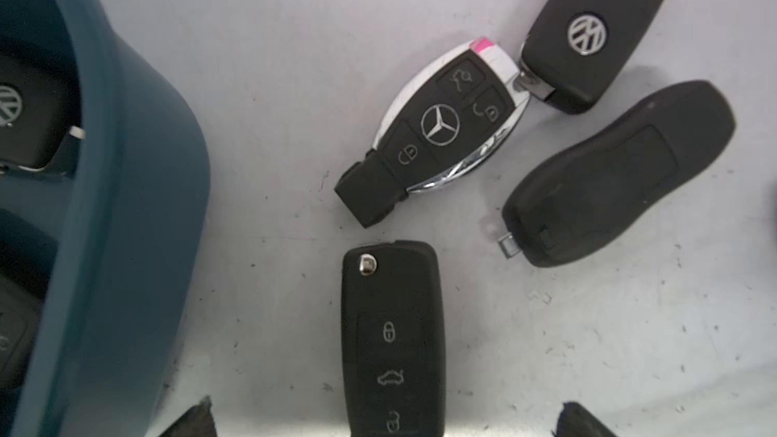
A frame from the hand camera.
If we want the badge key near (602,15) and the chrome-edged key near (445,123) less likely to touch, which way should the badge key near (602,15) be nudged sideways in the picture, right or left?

Right.

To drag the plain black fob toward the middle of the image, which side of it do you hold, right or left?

Left.

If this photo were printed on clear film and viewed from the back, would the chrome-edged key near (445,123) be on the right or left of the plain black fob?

Right.

